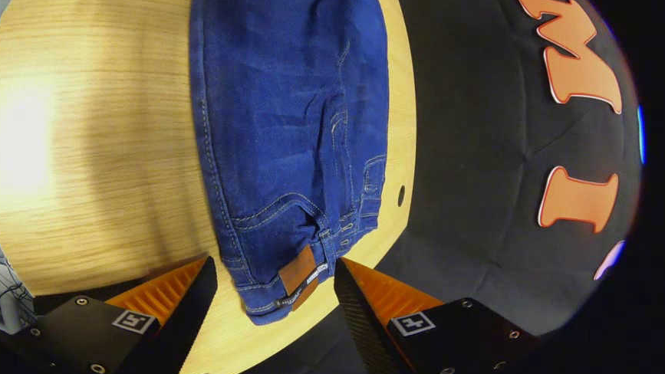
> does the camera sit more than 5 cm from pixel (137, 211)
yes
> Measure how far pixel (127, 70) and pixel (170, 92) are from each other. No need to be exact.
3 cm
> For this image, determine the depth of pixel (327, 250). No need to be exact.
22 cm
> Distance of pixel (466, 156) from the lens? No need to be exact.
55 cm
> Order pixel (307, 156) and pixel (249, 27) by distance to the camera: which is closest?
pixel (249, 27)
